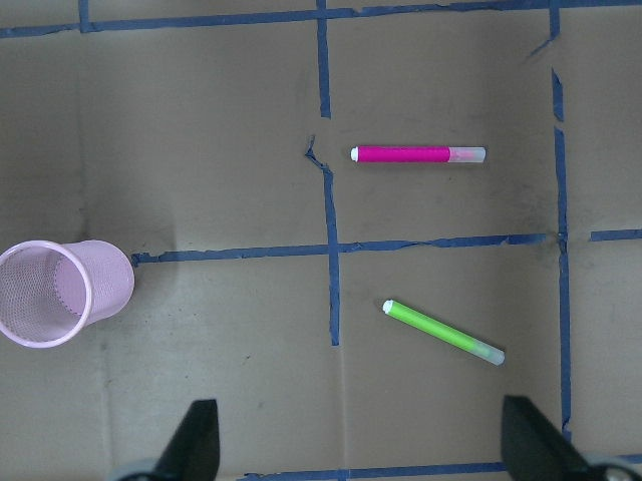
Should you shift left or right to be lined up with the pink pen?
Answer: right
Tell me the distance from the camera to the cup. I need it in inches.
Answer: 18.4 inches
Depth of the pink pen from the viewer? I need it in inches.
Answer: 18.3 inches
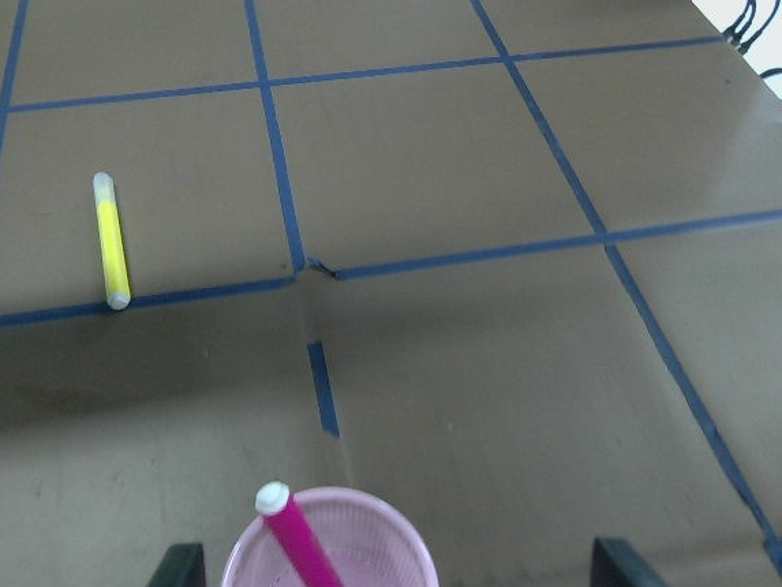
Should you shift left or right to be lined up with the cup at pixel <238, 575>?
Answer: left
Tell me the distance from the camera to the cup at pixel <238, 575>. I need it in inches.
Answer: 10.3 inches
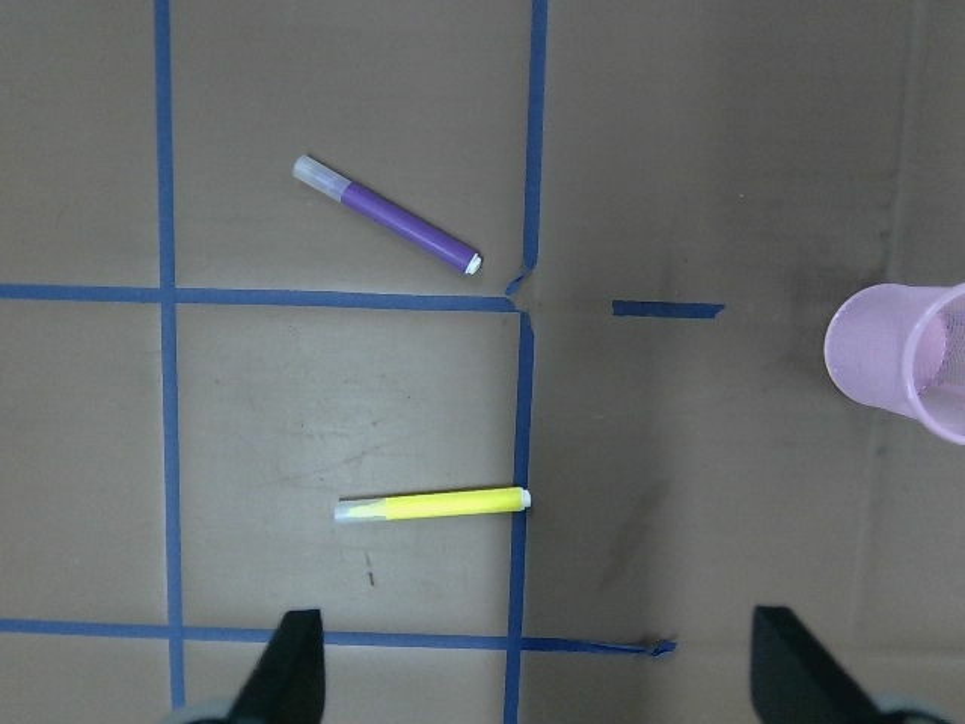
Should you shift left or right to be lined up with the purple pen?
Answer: left
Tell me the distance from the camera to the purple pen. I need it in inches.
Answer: 17.7 inches
